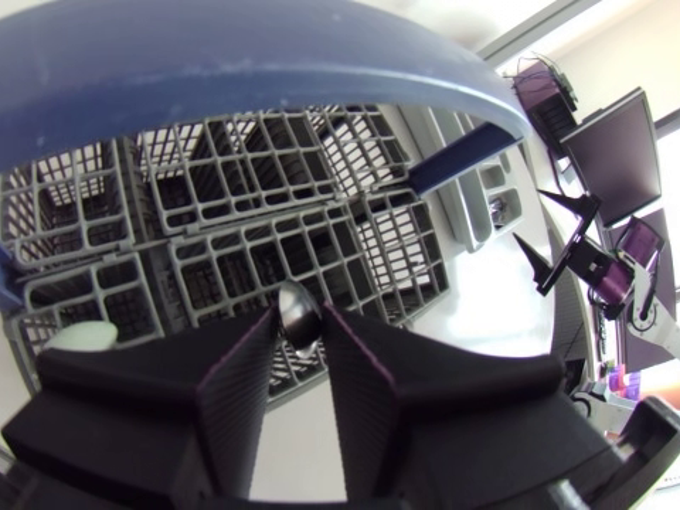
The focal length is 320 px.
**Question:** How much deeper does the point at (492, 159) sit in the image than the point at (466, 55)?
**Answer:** 45.2 cm

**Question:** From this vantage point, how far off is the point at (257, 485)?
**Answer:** 20.3 cm

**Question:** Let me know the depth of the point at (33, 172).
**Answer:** 7.5 cm

